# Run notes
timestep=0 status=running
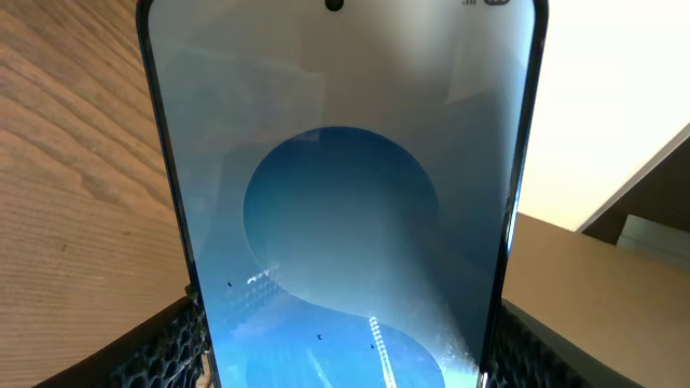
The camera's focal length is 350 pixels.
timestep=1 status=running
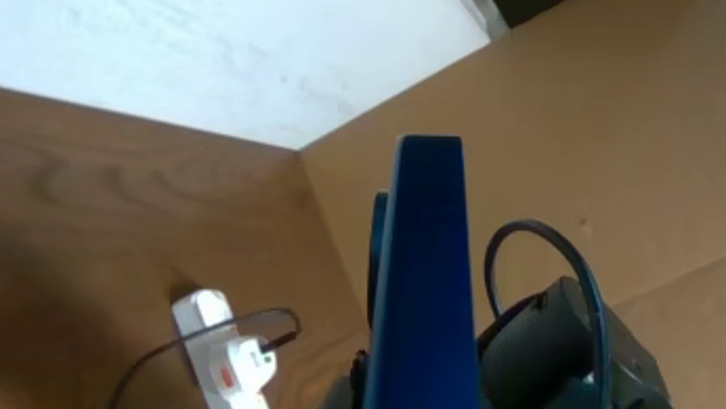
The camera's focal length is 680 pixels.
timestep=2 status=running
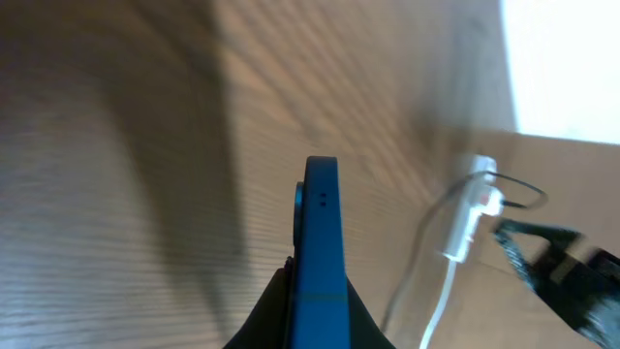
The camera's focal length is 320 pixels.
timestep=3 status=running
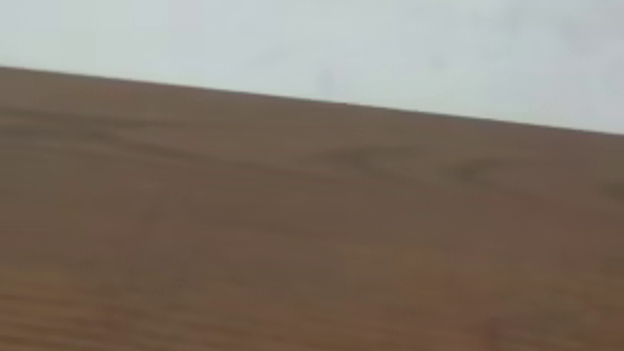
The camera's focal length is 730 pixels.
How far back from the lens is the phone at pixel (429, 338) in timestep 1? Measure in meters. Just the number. 0.079
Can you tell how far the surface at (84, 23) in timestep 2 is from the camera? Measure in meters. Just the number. 0.112
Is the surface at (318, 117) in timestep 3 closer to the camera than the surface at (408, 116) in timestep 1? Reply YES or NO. YES
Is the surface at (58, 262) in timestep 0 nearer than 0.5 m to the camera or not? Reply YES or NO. YES
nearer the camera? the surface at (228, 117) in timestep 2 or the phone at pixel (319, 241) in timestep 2 phone at pixel (319, 241) in timestep 2
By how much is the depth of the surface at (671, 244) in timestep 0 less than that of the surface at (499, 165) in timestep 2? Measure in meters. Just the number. 0.188
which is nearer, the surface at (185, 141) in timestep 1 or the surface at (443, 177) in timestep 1 surface at (443, 177) in timestep 1
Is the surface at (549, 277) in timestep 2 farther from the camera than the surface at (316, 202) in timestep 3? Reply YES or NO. NO
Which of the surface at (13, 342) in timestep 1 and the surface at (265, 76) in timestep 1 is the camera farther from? surface at (265, 76) in timestep 1
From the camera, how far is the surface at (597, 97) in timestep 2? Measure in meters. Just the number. 0.653
